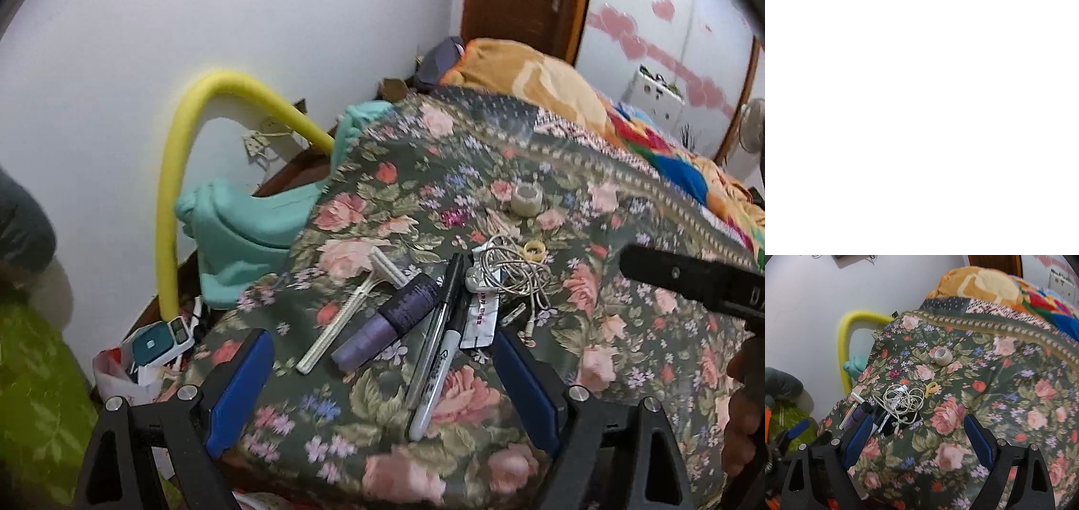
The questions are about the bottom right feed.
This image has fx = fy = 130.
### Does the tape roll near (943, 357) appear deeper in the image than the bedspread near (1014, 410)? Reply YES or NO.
YES

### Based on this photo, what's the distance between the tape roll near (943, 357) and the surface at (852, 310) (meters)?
Approx. 0.810 meters

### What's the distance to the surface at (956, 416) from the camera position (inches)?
Approx. 7.5 inches

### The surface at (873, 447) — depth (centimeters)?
Approx. 20.2 centimeters

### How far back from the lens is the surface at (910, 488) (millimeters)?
Approx. 158 millimeters

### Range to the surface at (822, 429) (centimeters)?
Approx. 25.9 centimeters

